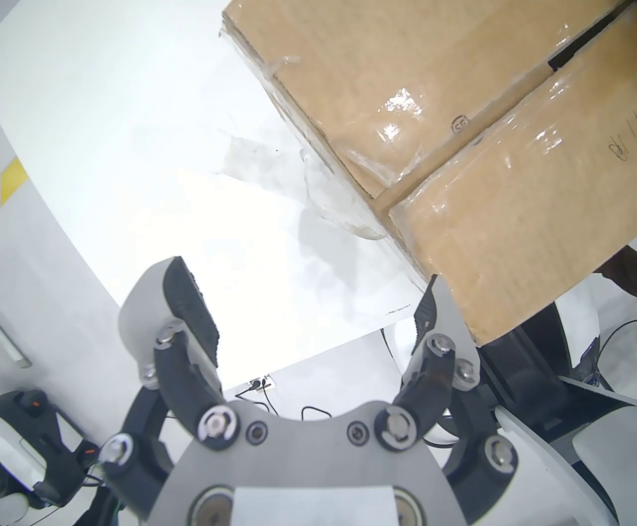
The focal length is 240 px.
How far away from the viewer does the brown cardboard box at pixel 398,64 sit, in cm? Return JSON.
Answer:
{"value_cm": 10.7}
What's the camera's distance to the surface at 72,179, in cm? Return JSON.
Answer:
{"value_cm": 28.5}
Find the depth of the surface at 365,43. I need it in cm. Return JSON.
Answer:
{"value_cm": 10.6}
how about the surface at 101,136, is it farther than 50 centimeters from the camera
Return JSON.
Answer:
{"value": false}
